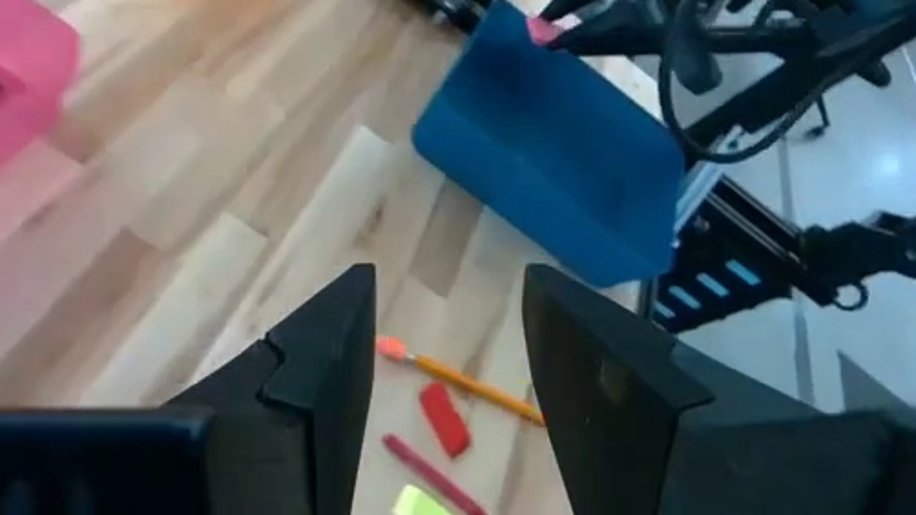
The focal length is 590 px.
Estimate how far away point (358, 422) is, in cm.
8.6
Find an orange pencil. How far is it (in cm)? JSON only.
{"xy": [391, 347], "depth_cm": 41.6}
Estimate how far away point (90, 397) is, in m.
0.32
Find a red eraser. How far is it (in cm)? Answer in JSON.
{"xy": [440, 411], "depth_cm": 41.3}
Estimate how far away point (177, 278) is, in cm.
37.5
